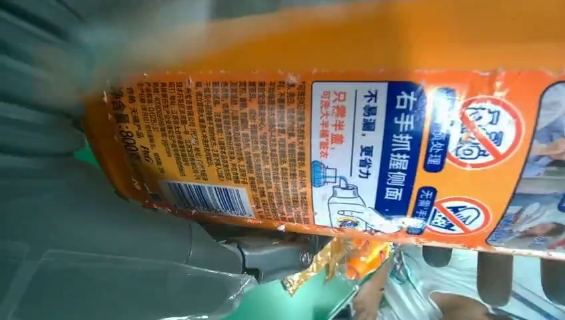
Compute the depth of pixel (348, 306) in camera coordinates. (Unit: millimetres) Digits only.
966

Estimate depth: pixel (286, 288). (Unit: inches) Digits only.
21.6

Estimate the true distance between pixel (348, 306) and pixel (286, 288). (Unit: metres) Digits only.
0.531

